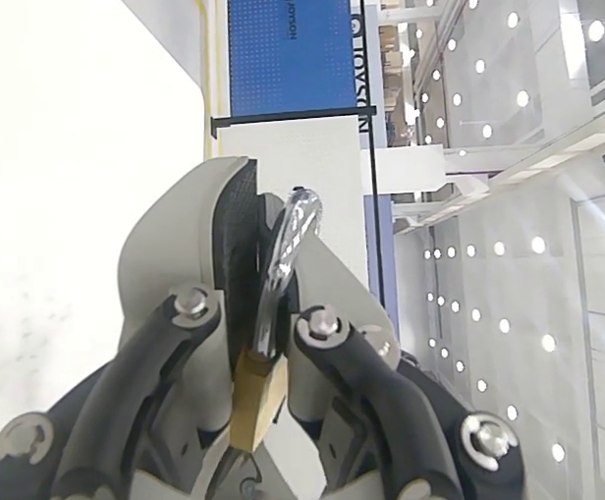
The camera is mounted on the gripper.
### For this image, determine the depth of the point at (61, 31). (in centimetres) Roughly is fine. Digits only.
34

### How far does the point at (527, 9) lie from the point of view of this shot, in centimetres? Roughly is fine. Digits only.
550

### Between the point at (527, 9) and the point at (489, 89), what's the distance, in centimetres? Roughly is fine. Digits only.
113

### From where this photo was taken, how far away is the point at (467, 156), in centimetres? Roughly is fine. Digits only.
639

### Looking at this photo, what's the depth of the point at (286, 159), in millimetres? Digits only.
3282

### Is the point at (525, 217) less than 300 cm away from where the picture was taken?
No.

